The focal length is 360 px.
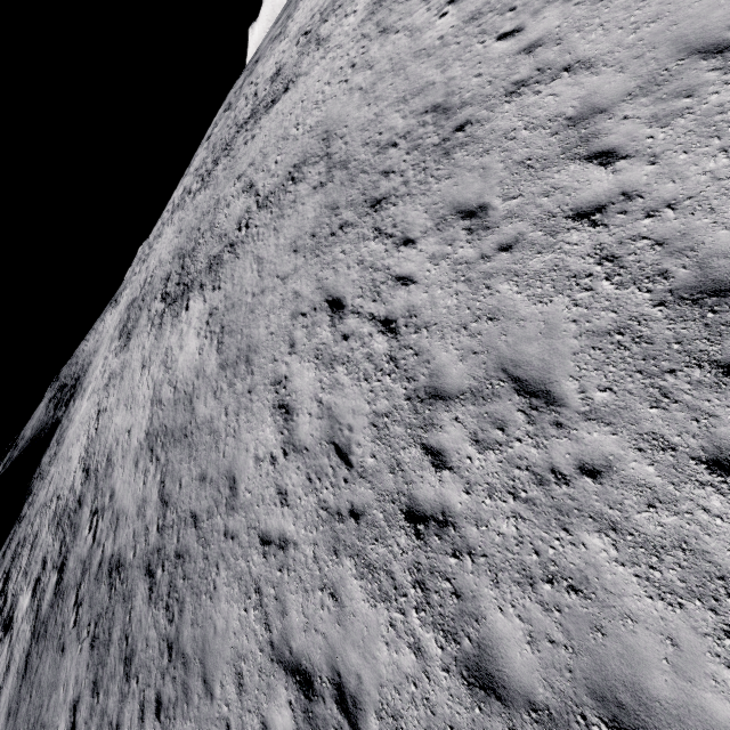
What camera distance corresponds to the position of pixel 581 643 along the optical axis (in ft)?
14.1

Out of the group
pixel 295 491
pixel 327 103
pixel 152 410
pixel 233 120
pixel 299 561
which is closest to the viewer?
pixel 299 561

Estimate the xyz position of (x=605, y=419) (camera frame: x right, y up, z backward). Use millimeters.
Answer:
(3233, -729, -4914)

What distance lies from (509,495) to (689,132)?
5985mm

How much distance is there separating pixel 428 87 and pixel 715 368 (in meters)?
10.5

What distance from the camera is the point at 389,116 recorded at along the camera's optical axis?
11.6 m

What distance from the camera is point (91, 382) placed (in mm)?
41062

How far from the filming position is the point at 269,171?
18.5 meters

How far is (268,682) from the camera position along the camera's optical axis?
692 centimetres

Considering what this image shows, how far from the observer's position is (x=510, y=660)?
183 inches

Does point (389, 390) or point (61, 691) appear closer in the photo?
point (389, 390)

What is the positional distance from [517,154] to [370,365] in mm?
5319

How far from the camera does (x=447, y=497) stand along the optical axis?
19.6ft

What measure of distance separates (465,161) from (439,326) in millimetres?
4191

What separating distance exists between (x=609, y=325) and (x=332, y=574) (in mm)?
6343

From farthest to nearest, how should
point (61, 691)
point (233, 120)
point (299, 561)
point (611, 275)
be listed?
point (233, 120) > point (61, 691) > point (299, 561) > point (611, 275)

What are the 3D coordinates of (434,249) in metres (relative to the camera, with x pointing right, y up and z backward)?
(1.54, 2.59, -8.16)

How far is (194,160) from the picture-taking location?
6253 cm

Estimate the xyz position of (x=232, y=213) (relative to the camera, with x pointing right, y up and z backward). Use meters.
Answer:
(-7.55, 8.59, -20.75)

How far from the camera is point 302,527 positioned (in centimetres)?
782

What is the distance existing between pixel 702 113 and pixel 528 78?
386 cm

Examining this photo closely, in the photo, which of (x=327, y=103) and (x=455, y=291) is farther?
(x=327, y=103)
